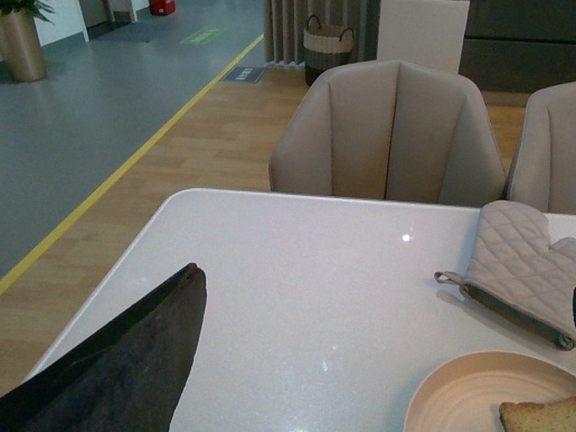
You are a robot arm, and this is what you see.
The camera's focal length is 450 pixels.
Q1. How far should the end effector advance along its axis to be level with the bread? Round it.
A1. about 6 inches

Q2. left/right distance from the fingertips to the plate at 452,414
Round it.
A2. right 4 inches

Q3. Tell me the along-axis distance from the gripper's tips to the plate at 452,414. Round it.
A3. about 7 inches

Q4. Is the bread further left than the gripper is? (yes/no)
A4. no

